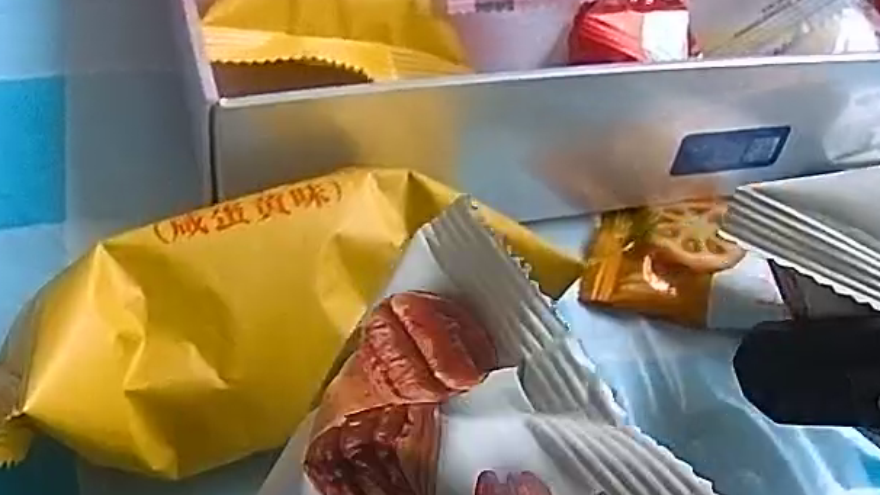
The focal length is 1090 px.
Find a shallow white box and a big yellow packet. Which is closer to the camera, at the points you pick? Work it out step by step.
Shallow white box: pixel (540, 144), depth ≈ 24.0 cm
Big yellow packet: pixel (186, 347), depth ≈ 17.7 cm
Comparison: 17.7 < 24.0
Closer to the camera: big yellow packet
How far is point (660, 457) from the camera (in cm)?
11.3
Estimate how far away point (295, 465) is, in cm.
12.5
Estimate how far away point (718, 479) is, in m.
0.223
